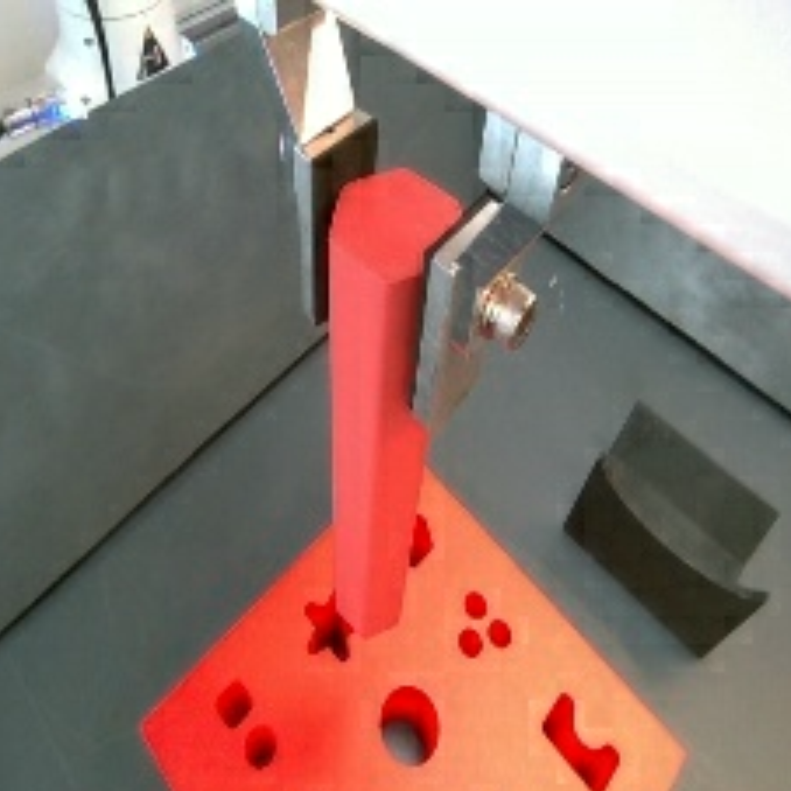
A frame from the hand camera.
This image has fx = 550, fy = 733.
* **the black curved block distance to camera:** 17.6 inches
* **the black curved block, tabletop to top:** 2.5 inches
